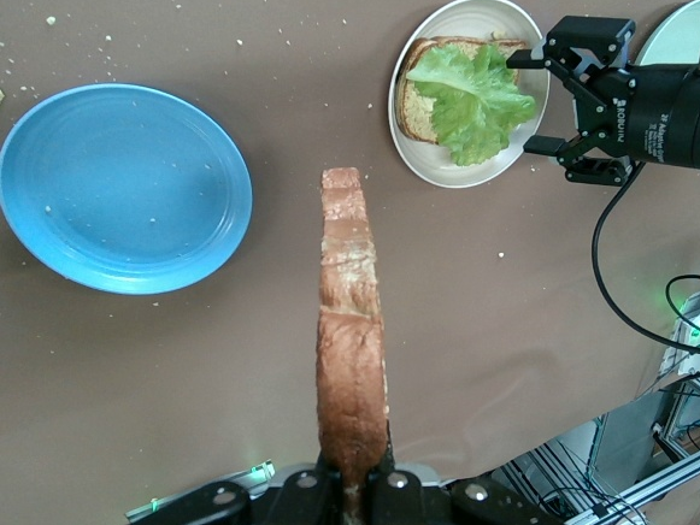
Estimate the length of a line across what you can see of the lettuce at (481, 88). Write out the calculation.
Physical size ~ 9.9 cm
Edge pixels: (433, 123), (508, 70)
Size in pixels = sqrt((508 - 433)**2 + (123 - 70)**2) = 92 px
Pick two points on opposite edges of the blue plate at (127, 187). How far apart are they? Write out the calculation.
Physical size ~ 19.3 cm
Edge pixels: (125, 84), (125, 293)
Size in pixels = 293 - 84 = 209 px
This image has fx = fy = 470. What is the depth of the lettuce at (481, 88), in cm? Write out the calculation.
Depth = focal length * physical size / size in pixels = 470 * 9.9 / 92 = 50.6 cm
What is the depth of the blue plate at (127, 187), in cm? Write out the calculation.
Depth = focal length * physical size / size in pixels = 470 * 19.3 / 209 = 43.4 cm
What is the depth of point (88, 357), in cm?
49.1
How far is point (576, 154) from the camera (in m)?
0.44
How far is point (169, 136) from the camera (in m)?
0.41
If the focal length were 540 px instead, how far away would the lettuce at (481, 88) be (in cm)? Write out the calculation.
Depth = focal length * physical size / size in pixels = 540 * 9.9 / 92 = 58.1 cm
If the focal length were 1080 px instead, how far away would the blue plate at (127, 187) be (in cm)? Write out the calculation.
Depth = focal length * physical size / size in pixels = 1080 * 19.3 / 209 = 99.7 cm
